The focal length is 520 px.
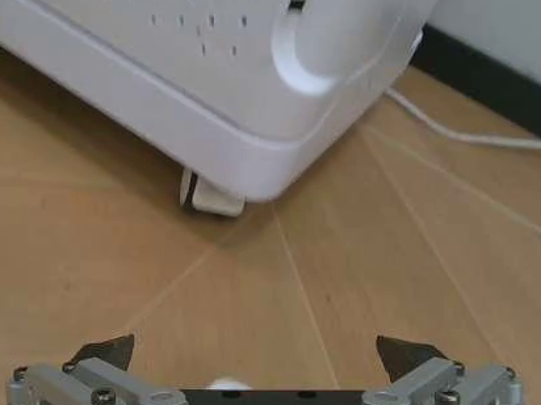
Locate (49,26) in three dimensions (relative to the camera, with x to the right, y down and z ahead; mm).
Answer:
(-132, -105, 300)

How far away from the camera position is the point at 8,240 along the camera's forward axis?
0.28m

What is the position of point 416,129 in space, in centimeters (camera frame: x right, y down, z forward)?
(16.4, -8.2, 59.6)

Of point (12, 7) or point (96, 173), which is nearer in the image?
point (12, 7)

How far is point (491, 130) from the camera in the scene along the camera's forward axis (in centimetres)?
66.2

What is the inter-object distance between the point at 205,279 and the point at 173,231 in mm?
43

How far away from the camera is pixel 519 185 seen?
0.58 m

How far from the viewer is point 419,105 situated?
64.8 cm

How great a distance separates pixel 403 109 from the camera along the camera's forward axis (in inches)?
24.51

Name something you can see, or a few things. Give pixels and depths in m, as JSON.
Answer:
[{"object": "white appliance", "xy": [251, 28], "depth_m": 0.248}]

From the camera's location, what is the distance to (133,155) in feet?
1.25

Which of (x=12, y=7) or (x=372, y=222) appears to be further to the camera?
(x=372, y=222)

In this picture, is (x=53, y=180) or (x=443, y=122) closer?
(x=53, y=180)

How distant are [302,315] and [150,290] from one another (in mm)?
98

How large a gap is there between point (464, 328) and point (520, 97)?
1.382ft

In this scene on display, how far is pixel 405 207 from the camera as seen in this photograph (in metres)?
0.47

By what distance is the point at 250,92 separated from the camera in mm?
264

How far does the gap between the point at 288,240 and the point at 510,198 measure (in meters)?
0.30
